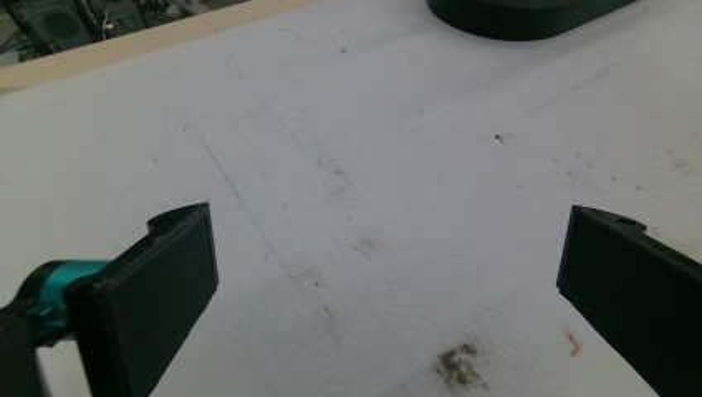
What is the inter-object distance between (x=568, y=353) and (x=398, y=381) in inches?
3.14

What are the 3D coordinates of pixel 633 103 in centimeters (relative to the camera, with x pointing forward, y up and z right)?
(27.4, 7.3, 21.7)

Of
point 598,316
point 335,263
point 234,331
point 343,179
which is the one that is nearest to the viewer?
point 598,316

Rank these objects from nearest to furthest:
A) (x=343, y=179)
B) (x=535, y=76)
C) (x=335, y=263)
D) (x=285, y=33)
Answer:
(x=335, y=263) → (x=343, y=179) → (x=535, y=76) → (x=285, y=33)

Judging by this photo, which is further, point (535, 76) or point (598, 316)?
point (535, 76)

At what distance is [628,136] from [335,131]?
0.676ft

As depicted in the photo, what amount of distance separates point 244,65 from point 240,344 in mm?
227

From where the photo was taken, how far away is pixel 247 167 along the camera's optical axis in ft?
0.751

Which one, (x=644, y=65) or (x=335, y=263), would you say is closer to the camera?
(x=335, y=263)

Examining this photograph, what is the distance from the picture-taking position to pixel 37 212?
0.206 m

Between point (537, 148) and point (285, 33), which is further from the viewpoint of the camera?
point (285, 33)

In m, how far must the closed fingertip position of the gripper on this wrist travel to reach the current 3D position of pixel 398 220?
0.094

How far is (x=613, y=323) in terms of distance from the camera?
0.079m

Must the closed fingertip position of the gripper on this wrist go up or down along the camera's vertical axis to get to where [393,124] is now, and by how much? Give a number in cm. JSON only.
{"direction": "up", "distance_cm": 6.0}

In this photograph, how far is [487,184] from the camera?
22.3 cm

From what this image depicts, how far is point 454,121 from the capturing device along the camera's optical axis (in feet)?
0.847

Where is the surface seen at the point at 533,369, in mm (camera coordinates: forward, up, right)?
(158, -76, 81)

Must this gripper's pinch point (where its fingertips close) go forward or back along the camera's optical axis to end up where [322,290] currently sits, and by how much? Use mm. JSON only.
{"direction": "forward", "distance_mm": 66}

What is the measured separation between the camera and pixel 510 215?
0.684 ft

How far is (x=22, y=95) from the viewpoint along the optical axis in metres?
0.273

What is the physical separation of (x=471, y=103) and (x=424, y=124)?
0.046m

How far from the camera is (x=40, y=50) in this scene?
43.82 inches

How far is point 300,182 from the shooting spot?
0.222 meters

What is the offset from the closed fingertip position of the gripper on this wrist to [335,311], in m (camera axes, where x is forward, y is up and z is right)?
(0.059, -0.047, -0.017)

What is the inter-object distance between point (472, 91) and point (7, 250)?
1.028ft

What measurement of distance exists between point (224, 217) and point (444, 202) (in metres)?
0.128

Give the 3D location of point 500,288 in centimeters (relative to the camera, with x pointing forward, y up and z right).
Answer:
(18.1, -4.6, 7.6)
